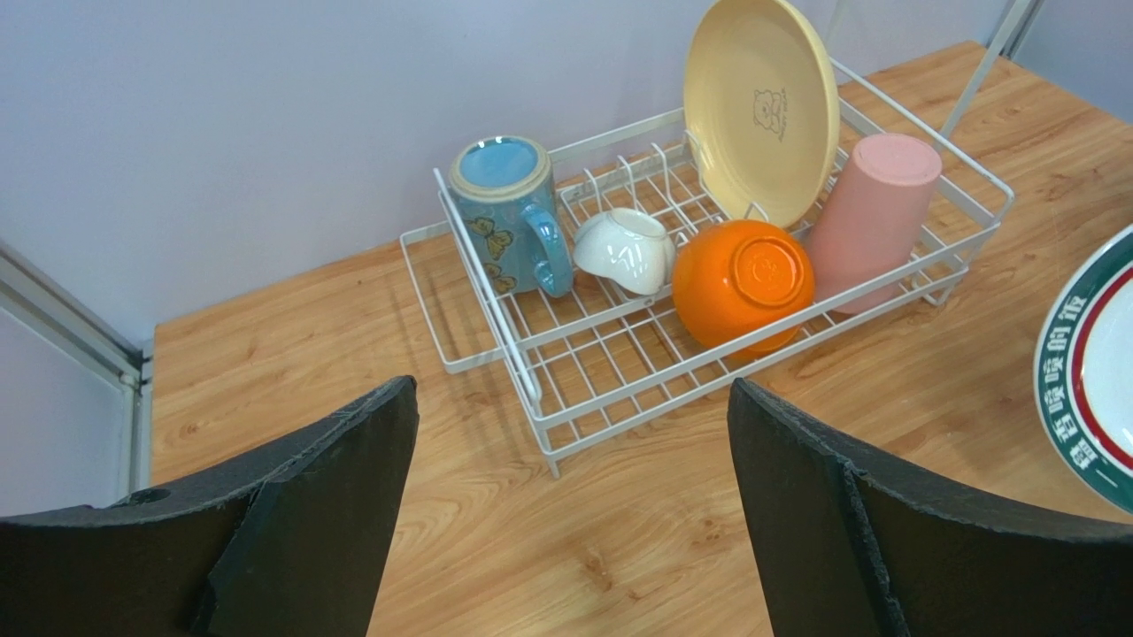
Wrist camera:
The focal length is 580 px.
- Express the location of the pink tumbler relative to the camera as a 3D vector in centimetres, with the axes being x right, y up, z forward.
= [21.9, 6.6, 43.5]
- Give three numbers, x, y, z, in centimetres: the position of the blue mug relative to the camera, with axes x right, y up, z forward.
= [-5.8, 11.1, 45.4]
